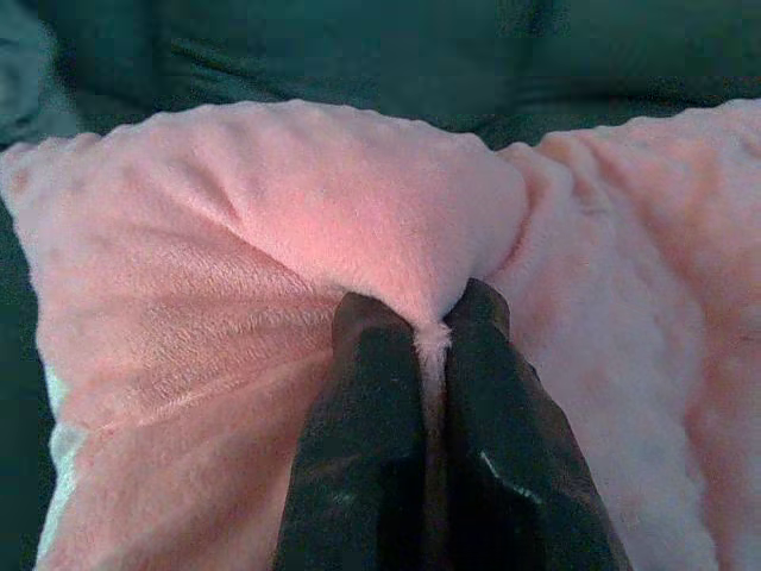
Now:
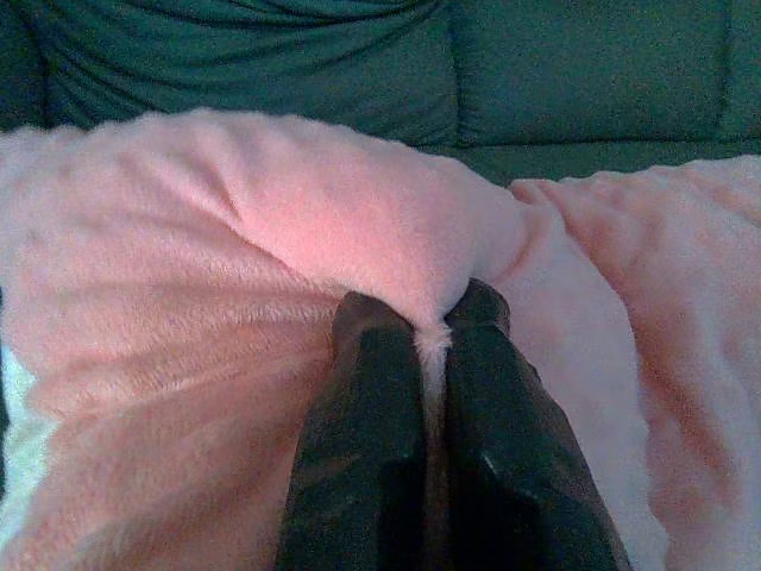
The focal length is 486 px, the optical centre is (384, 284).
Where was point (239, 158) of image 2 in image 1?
moved
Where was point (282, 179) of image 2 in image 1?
moved
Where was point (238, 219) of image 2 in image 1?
moved
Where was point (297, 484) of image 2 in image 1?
on the gripper
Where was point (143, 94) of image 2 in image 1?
hidden
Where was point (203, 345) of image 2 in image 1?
moved
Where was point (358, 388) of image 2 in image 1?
on the gripper
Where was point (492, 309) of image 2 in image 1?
on the gripper
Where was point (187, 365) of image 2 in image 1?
moved
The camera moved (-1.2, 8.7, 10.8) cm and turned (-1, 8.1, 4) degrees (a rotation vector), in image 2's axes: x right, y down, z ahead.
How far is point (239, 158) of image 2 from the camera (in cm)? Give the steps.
Match in image 1: it moved, so can't triangulate
Depth ≈ 11.4 cm
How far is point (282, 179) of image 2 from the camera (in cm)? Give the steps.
Match in image 1: it moved, so can't triangulate
Depth ≈ 10.7 cm
